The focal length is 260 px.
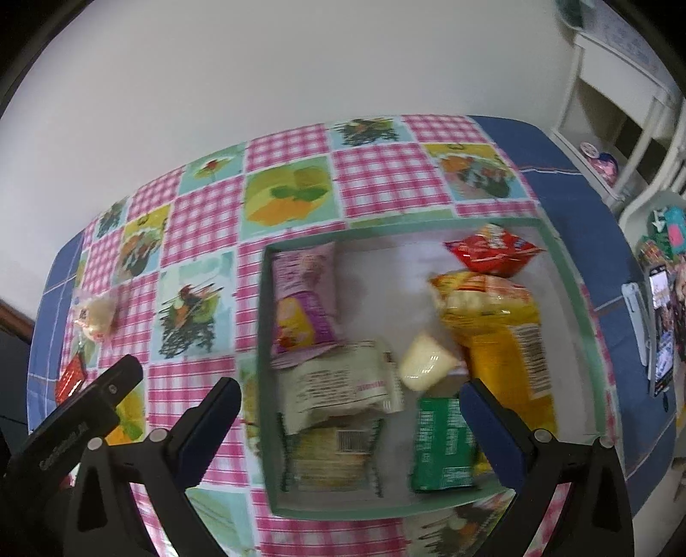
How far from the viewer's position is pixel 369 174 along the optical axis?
0.289 meters

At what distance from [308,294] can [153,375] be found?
0.204 meters

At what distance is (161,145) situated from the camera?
0.300 metres

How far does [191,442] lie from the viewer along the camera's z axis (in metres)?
0.063

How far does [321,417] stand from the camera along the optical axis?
0.560ft

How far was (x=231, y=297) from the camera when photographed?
249 mm

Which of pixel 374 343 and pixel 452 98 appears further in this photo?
pixel 452 98

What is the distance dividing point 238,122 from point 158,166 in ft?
0.552

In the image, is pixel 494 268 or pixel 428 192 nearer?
pixel 494 268

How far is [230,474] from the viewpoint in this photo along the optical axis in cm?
17.8

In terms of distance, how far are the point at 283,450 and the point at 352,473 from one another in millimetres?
57

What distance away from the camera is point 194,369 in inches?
8.71

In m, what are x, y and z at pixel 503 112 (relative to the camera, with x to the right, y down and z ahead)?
(0.295, -0.361, 0.339)

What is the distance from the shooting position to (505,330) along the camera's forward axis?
0.494 ft

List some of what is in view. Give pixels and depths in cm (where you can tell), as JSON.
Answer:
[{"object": "green-rimmed tray", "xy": [570, 274], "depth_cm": 18.8}, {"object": "small pale cake", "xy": [425, 364], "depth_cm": 17.3}, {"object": "green pack", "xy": [442, 441], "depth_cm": 15.2}, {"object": "phone", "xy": [663, 326]}, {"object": "white pack", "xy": [343, 386], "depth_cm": 17.7}, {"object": "yellow bag", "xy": [502, 330], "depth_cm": 15.4}]

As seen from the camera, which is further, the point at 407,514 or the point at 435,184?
the point at 435,184

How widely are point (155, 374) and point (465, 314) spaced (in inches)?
11.94

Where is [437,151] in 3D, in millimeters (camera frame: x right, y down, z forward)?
(121, -202, 299)
